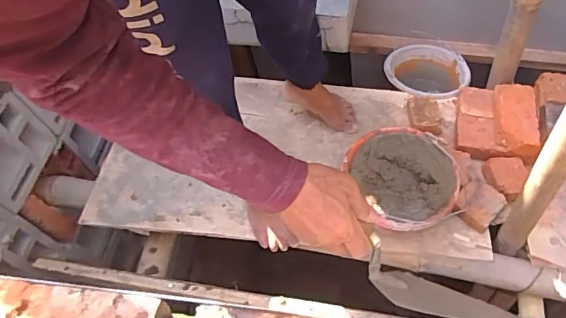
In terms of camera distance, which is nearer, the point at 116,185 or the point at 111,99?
the point at 111,99

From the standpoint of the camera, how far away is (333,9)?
1.048 m

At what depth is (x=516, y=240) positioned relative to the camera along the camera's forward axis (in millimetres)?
938

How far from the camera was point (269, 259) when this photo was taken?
2168 millimetres

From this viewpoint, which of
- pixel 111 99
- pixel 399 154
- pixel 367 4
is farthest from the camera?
pixel 367 4

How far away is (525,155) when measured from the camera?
1.072 meters

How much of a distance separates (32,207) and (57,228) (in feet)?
0.328

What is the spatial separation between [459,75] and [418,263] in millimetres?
586

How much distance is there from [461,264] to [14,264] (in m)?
0.990

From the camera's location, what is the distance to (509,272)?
1019 mm

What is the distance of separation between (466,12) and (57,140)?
1138 millimetres

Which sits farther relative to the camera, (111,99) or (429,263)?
(429,263)

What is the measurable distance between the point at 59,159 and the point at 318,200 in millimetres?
988

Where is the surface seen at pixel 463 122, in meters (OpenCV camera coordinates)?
(0.472, -0.093, 1.162)

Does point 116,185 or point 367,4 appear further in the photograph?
point 367,4

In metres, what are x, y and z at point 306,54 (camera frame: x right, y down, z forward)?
(0.056, -0.229, 1.009)

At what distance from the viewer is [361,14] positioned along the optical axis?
4.560 ft

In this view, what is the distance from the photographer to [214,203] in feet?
3.832

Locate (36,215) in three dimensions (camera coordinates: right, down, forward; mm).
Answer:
(-550, 119, 1217)

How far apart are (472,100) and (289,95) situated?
1.602 ft

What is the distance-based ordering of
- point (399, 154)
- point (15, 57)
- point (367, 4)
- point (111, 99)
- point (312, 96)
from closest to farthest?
1. point (15, 57)
2. point (111, 99)
3. point (399, 154)
4. point (312, 96)
5. point (367, 4)

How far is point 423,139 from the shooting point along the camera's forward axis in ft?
3.334

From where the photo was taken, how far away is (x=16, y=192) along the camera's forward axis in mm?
1165
